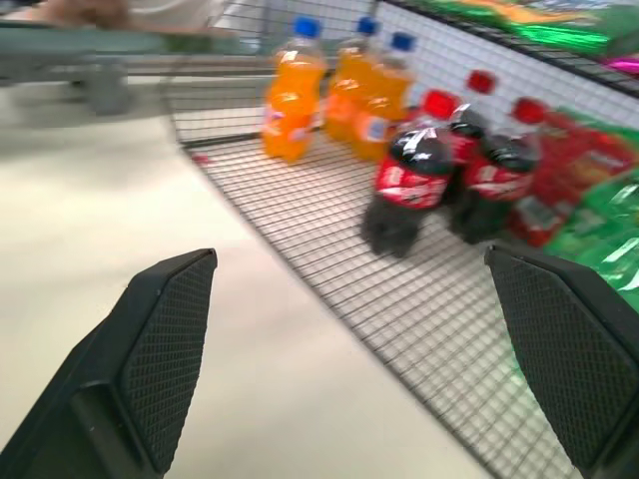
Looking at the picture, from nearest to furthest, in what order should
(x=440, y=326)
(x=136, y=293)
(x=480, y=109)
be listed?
1. (x=136, y=293)
2. (x=440, y=326)
3. (x=480, y=109)

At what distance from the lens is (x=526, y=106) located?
1.189 ft

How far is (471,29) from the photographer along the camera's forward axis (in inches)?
10.16

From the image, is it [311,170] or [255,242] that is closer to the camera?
[255,242]

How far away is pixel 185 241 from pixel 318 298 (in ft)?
0.413

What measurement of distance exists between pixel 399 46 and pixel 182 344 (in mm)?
473

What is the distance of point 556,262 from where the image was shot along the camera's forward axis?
0.080m

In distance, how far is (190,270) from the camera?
83 mm

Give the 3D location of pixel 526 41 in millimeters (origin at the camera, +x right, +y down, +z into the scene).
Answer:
(126, -120, 236)

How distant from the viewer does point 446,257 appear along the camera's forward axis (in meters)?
0.416

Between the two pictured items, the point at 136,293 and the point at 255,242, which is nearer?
the point at 136,293

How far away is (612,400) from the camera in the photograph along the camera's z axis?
6.2cm

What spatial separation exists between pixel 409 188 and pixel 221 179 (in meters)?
0.206

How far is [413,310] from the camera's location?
1.130 feet

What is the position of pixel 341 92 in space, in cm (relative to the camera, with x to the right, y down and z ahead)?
(3.3, -19.9, 52.8)

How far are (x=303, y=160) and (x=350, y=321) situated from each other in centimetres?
25.7

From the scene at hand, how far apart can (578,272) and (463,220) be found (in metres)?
0.380

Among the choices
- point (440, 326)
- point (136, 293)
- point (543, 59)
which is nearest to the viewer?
point (136, 293)

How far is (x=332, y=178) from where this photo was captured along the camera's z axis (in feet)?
1.597

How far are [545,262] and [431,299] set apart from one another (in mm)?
291

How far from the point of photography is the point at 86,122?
1.504 feet

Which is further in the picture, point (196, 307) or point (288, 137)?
point (288, 137)

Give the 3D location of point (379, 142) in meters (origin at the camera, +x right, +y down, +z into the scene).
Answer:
(0.081, -0.127, 0.512)
